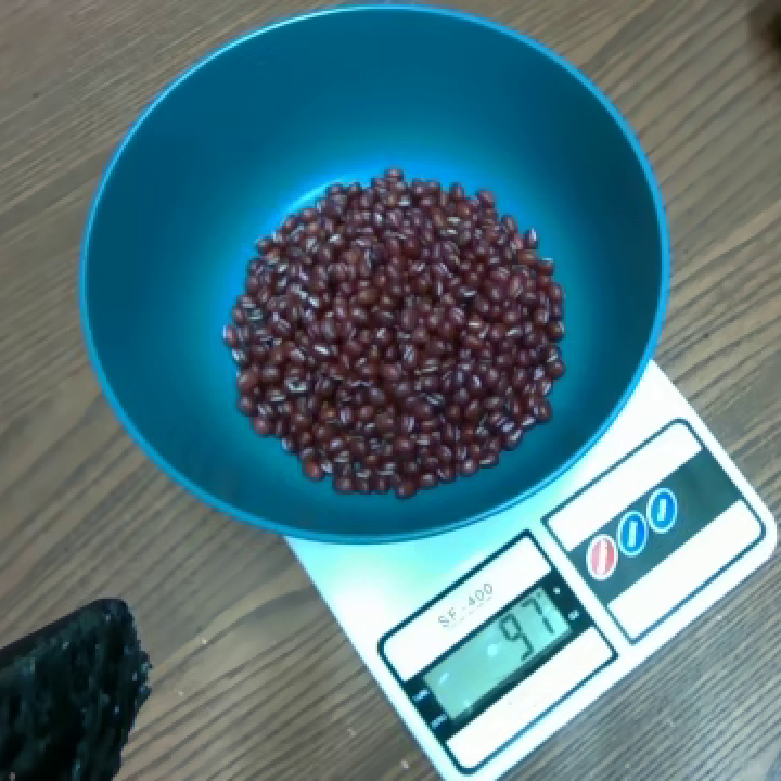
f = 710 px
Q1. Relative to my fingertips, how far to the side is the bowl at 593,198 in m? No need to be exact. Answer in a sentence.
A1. Taken left-right from the claw, the bowl at 593,198 is located 0.04 m to the right.

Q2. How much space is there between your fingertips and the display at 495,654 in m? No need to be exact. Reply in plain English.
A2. Straight-line range from the fingertips to the display at 495,654: 0.16 m.

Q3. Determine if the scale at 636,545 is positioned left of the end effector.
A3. no

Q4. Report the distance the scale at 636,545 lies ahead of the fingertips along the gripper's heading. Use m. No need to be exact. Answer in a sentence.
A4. Counting only the direction the gripper points, the scale at 636,545 is ahead of the jaw tips by 0.14 m.

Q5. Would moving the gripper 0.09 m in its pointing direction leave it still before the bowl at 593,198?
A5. yes

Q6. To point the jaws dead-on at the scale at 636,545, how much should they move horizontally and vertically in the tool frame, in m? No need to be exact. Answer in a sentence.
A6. In the gripper's own frame, pointing the fingers straight at the scale at 636,545 calls for a shift of 0.06 m to the right and 0.09 m down.

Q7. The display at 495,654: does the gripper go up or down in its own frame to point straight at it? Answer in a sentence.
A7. In the gripper's frame, pointing straight at the display at 495,654 requires the gripper to move down.

